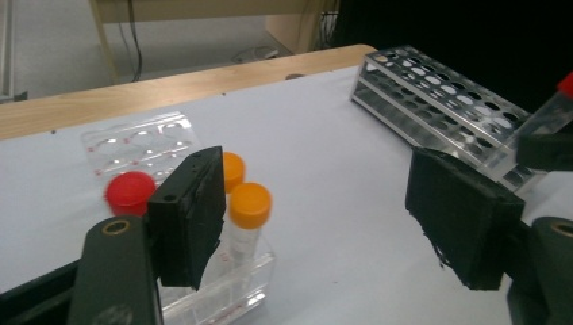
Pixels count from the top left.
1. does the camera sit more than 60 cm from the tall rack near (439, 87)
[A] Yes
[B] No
[B] No
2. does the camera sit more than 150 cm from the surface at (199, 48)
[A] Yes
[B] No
[A] Yes
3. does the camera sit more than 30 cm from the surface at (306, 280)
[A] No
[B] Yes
[A] No
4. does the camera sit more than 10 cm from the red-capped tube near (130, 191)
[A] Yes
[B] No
[A] Yes
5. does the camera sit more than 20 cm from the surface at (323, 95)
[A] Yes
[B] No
[A] Yes
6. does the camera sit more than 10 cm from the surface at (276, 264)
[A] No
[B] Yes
[B] Yes
